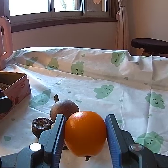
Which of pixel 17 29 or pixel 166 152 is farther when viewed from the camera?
pixel 17 29

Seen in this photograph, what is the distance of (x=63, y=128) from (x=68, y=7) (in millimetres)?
1872

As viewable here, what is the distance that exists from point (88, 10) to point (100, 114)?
1962 millimetres

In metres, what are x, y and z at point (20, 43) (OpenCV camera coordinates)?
(-0.599, -0.383, 1.277)

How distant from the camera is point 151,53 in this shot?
6.218 feet

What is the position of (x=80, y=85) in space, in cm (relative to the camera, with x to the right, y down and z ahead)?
(-0.7, 0.4, 38.5)

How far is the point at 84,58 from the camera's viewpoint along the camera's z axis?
455mm

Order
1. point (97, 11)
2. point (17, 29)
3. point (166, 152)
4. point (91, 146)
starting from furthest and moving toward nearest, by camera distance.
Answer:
point (97, 11), point (17, 29), point (166, 152), point (91, 146)

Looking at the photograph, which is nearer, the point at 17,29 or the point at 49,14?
the point at 17,29

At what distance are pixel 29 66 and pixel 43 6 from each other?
123.2 cm

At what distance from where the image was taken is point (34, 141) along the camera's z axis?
0.702 feet

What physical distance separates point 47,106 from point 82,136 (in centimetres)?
21.3

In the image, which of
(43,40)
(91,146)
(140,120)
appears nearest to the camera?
(91,146)

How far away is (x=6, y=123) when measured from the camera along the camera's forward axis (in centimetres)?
24.4

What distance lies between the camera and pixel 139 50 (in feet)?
7.90

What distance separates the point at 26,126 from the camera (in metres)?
0.24

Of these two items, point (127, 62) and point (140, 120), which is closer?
point (140, 120)

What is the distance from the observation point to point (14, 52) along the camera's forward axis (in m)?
0.58

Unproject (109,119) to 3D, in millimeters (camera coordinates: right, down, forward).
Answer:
(19, 27, 110)

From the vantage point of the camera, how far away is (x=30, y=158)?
66 millimetres

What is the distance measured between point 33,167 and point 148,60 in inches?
15.96

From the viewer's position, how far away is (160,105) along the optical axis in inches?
11.24

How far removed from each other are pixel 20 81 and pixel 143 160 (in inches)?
12.24
